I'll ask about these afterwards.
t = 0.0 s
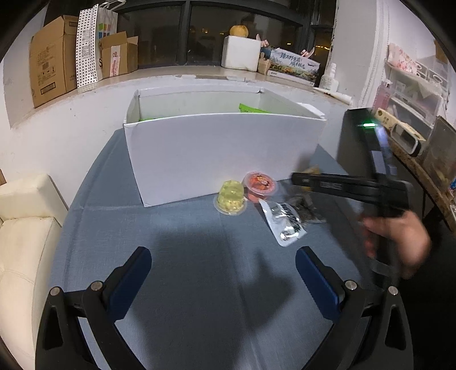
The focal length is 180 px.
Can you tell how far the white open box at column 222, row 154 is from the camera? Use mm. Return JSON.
{"answer_mm": 206}

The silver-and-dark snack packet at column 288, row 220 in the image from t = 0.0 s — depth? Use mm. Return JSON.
{"answer_mm": 213}

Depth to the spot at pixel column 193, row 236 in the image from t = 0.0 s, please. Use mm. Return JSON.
{"answer_mm": 199}

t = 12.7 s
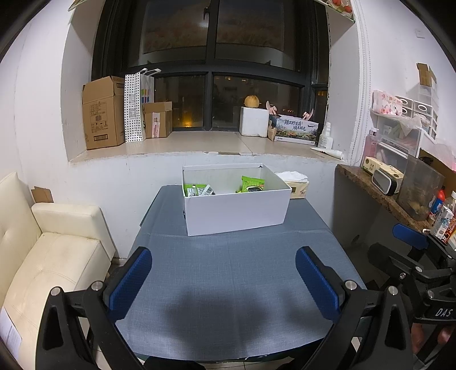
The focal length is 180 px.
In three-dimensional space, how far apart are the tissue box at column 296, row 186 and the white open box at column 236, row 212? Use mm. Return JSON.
{"answer_mm": 302}

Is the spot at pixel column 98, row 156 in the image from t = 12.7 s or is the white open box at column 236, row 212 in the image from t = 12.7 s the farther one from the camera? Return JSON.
{"answer": "spot at pixel column 98, row 156 in the image from t = 12.7 s"}

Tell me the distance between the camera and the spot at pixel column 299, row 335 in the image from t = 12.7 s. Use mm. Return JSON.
{"answer_mm": 218}

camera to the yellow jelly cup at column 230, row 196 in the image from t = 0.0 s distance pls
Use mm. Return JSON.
{"answer_mm": 220}

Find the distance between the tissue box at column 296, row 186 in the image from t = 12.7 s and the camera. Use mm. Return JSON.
{"answer_mm": 609}

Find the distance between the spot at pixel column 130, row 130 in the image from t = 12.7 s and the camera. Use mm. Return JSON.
{"answer_mm": 813}

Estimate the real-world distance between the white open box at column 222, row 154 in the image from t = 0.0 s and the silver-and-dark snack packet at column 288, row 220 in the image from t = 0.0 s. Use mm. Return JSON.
{"answer_mm": 117}

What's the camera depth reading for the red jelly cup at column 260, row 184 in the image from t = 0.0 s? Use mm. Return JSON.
{"answer_mm": 232}

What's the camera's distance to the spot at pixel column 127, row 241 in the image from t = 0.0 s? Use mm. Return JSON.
{"answer_mm": 180}

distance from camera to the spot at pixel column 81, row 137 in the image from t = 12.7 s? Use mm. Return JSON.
{"answer_mm": 676}

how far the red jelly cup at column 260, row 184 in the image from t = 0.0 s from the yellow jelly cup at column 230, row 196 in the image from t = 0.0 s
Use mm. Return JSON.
{"answer_mm": 46}

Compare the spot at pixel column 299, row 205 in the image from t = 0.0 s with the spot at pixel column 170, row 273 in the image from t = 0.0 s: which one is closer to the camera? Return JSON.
{"answer": "spot at pixel column 170, row 273 in the image from t = 0.0 s"}

